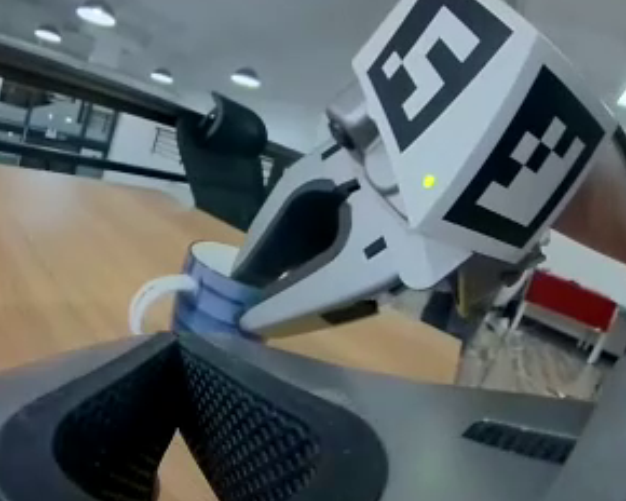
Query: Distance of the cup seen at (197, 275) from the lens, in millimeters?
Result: Approx. 196 mm
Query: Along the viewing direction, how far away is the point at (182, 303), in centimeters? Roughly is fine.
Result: Approx. 20 cm
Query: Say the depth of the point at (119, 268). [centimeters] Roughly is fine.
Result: Approx. 33 cm
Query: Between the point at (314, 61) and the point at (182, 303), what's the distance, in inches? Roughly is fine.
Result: Approx. 233 in
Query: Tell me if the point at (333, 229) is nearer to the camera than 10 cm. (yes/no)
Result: No
